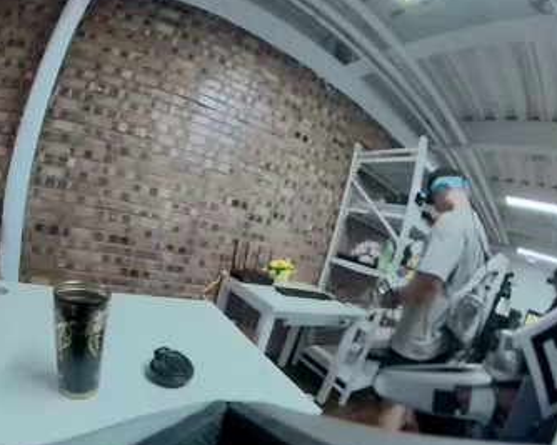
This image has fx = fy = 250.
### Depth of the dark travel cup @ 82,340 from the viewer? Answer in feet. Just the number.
0.8

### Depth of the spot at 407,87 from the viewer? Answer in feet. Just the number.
6.5

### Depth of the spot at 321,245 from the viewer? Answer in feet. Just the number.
6.6

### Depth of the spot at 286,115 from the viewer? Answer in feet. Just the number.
5.5

